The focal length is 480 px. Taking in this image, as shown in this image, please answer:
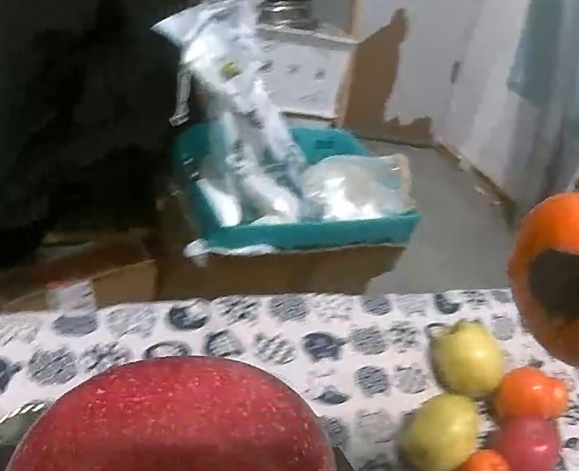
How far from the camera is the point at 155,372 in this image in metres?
0.080

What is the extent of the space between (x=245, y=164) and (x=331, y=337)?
321mm

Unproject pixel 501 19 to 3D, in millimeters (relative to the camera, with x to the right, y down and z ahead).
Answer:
(939, -927, 1718)

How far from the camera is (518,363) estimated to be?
0.527 meters

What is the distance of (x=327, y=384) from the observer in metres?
0.414

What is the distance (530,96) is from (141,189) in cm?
165.3

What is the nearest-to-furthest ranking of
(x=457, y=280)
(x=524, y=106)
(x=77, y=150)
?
(x=77, y=150)
(x=457, y=280)
(x=524, y=106)

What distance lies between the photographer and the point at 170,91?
2.048ft

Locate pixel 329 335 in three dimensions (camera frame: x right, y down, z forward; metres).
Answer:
(0.040, 0.095, 0.456)

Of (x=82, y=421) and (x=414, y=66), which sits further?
(x=414, y=66)

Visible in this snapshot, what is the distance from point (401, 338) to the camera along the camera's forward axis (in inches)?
19.08

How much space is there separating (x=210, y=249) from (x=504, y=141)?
1.669 meters

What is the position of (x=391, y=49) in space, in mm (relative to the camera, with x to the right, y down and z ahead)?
(444, -760, 1808)

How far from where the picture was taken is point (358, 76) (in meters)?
1.842

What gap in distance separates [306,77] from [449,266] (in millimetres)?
765

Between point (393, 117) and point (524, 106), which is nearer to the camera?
point (524, 106)

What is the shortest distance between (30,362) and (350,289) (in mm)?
547

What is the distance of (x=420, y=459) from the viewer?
1.168 feet

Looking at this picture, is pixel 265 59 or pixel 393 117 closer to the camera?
pixel 265 59

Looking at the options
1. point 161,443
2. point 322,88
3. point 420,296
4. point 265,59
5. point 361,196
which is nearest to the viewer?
point 161,443

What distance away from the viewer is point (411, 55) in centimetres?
185.2

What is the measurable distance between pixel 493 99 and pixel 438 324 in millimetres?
1675

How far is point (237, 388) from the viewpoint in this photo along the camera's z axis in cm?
8.1
